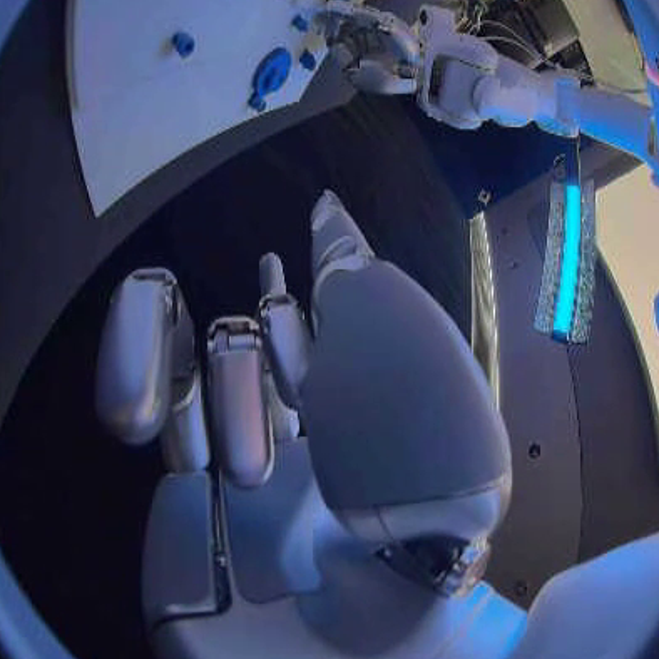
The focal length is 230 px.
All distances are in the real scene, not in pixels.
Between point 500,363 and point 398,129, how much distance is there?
6.096 ft

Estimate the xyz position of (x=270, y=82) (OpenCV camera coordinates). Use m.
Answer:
(-0.079, -0.252, 0.213)

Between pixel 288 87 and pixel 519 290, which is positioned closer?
pixel 288 87

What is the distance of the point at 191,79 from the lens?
130 millimetres

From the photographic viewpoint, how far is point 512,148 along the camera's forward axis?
1.709 meters

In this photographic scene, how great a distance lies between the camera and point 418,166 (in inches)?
70.23

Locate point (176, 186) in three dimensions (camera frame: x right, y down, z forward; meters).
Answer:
(-0.226, -0.162, 0.257)

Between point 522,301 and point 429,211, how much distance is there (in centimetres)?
96.7

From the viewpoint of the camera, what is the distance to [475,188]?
2.179 meters

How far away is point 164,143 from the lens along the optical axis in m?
0.166

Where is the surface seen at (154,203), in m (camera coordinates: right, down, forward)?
(-0.241, -0.132, 0.233)

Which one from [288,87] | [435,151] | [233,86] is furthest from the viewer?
[435,151]

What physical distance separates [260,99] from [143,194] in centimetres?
18.6

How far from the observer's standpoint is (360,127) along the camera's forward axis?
127.6 centimetres

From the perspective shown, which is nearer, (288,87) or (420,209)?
(288,87)

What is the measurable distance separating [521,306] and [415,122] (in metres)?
2.023

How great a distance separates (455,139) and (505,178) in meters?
0.721

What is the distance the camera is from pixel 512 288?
1.489 m

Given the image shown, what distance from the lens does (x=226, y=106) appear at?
0.678ft

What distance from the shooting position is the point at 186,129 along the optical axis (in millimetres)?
180

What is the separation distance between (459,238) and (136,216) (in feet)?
8.102

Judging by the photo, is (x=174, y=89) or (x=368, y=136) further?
(x=368, y=136)

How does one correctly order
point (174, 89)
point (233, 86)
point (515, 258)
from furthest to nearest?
1. point (515, 258)
2. point (233, 86)
3. point (174, 89)
